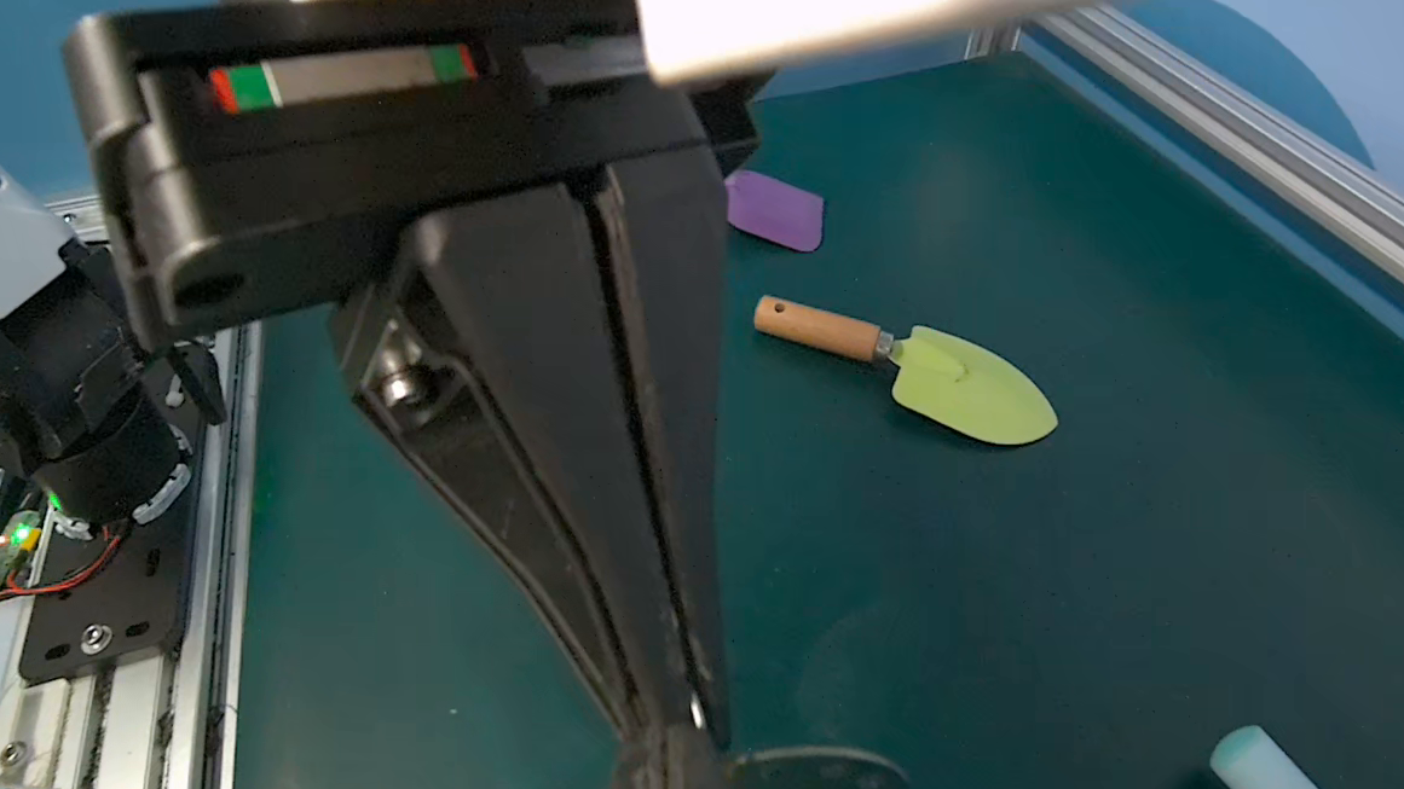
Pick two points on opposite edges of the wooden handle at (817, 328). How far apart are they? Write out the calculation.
True size: about 7.9 cm
Edges: (755, 312), (877, 345)
Size in the image = sqrt((877 - 755)^2 + (345 - 312)^2) = 126 px
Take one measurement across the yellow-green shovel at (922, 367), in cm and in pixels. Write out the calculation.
True size: about 18.2 cm
Edges: (771, 297), (1053, 428)
Size in the image = sqrt((1053 - 771)^2 + (428 - 297)^2) = 311 px
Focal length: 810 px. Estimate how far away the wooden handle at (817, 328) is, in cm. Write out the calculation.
Distance = focal length * true size / size in the image = 810 * 7.9 / 126 = 50.8 cm
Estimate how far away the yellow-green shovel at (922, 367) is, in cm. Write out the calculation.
Distance = focal length * true size / size in the image = 810 * 18.2 / 311 = 47.4 cm
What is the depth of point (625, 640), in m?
0.105
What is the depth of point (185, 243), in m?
0.080
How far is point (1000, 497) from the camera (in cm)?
45.2
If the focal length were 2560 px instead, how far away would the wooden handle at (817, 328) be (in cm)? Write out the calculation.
Distance = focal length * true size / size in the image = 2560 * 7.9 / 126 = 160.5 cm
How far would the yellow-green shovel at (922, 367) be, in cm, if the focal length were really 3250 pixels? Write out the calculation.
Distance = focal length * true size / size in the image = 3250 * 18.2 / 311 = 190.2 cm
